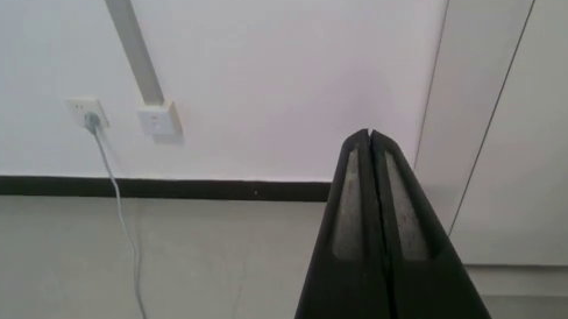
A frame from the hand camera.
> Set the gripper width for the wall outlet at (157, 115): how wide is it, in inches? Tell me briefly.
The estimated width of the wall outlet at (157, 115) is 2.5 in.
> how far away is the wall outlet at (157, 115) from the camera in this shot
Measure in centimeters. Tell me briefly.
The distance between the lens and the wall outlet at (157, 115) is 65.4 cm.
